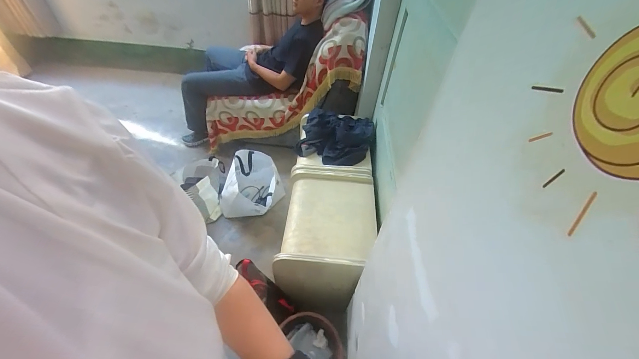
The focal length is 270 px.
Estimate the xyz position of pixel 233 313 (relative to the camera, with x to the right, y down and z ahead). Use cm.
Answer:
(-10.3, 16.1, 32.5)

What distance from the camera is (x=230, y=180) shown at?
1501mm

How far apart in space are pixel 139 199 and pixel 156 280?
5.3 cm

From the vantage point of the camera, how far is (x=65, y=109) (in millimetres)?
145

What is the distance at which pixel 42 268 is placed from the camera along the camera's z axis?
124 mm

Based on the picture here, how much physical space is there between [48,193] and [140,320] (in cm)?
8.3

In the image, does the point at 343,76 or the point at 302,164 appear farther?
the point at 343,76

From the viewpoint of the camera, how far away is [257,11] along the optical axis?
2013mm

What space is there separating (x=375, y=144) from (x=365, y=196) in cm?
29.5

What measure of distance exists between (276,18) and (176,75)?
3.677 feet

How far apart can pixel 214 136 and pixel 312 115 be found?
2.596 feet

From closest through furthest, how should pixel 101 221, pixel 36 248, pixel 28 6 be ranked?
pixel 36 248, pixel 101 221, pixel 28 6

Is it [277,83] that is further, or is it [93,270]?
[277,83]

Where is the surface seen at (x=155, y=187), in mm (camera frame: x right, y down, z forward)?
(-111, 5, 183)

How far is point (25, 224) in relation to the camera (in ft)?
0.400

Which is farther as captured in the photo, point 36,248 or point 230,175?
point 230,175

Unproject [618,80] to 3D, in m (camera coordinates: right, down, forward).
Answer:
(0.161, -0.053, 0.145)

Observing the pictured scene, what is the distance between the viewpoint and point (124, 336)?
146 mm

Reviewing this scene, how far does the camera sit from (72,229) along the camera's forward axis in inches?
5.29

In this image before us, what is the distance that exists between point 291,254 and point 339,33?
1143 millimetres

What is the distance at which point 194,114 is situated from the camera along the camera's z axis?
1.857m

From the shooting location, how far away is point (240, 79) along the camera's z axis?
5.630ft

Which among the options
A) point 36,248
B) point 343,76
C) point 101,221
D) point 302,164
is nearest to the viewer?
point 36,248
